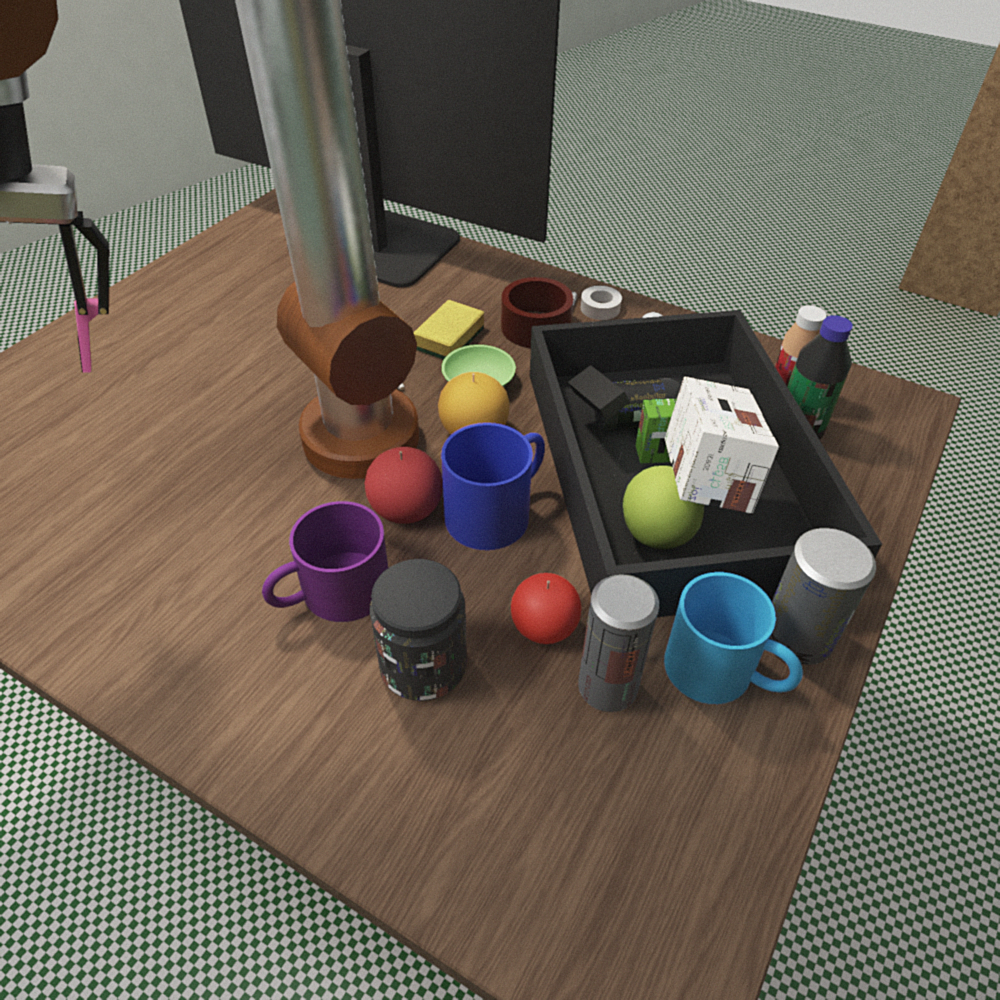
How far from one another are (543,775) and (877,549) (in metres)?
0.373

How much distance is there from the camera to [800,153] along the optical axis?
10.907 ft

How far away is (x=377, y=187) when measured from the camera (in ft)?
3.852

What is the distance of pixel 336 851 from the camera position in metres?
0.653

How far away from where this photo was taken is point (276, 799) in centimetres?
68.1

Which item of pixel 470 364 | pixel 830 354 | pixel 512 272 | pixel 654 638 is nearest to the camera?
pixel 654 638

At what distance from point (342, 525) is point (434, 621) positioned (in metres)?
0.198

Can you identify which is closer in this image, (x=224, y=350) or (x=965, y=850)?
(x=224, y=350)

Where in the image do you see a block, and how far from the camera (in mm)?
(599, 392), 922 mm

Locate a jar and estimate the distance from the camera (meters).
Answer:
(419, 629), 0.665 meters

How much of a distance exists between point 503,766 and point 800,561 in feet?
0.988

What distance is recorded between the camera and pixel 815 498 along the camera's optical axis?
87.3 centimetres

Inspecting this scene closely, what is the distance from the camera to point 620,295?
1.151 metres

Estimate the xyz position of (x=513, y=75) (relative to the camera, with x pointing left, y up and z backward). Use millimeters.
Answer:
(-16, 499, -991)

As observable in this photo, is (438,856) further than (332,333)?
No

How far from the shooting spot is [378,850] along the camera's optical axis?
65.4cm

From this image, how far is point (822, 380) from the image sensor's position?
0.913m

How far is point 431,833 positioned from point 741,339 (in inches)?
26.43

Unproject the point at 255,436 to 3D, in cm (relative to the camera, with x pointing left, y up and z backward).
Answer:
(28.3, 7.4, -97.6)
